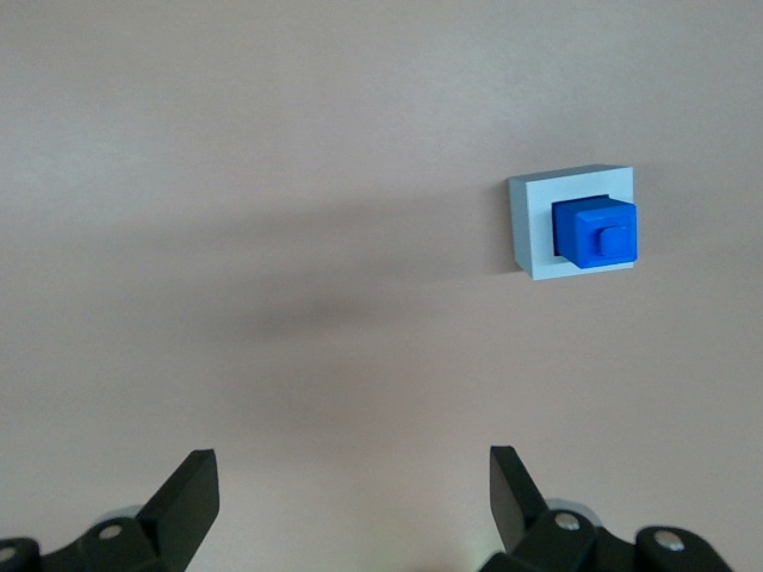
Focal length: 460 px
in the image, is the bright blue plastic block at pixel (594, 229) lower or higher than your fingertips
higher
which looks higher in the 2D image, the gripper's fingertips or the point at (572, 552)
the gripper's fingertips
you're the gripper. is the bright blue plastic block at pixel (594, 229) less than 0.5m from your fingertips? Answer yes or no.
yes
